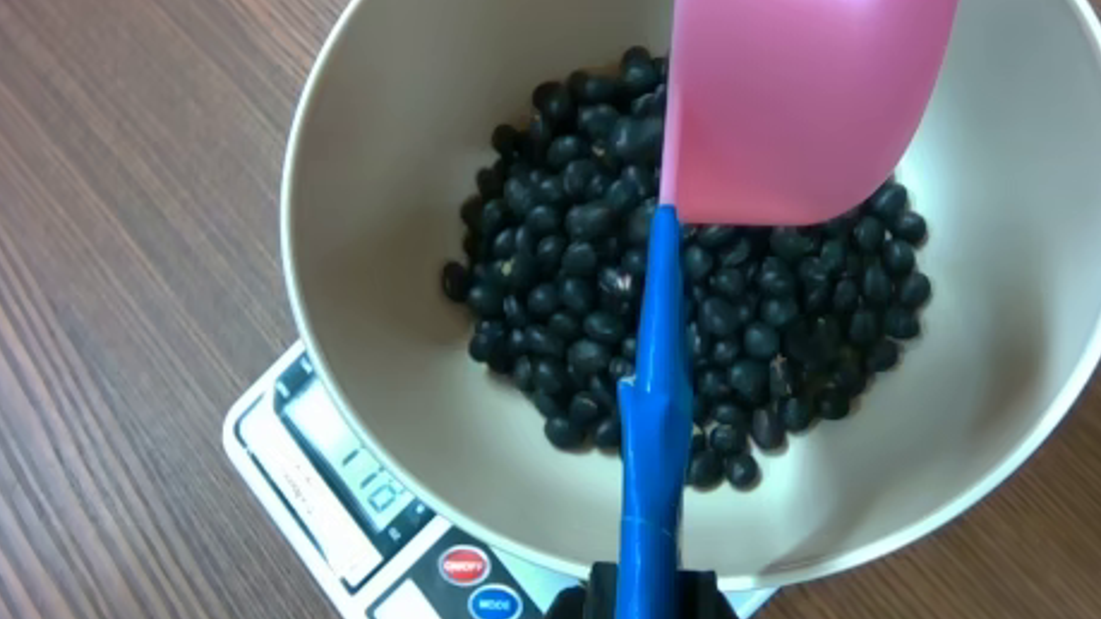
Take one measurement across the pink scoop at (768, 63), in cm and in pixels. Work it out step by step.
Actual span ≈ 3.8 cm
Opposite edges: (673, 57), (936, 74)
Apparent span = √((936 - 673)² + (74 - 57)²) = 264 px
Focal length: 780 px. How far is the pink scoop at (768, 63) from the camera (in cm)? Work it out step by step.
Depth = focal length × actual span / apparent span = 780 × 3.8 / 264 = 11.2 cm
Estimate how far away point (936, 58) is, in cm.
11.0
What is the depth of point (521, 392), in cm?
20.4
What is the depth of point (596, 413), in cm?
19.7
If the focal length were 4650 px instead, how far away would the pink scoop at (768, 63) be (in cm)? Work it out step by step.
Depth = focal length × actual span / apparent span = 4650 × 3.8 / 264 = 66.9 cm
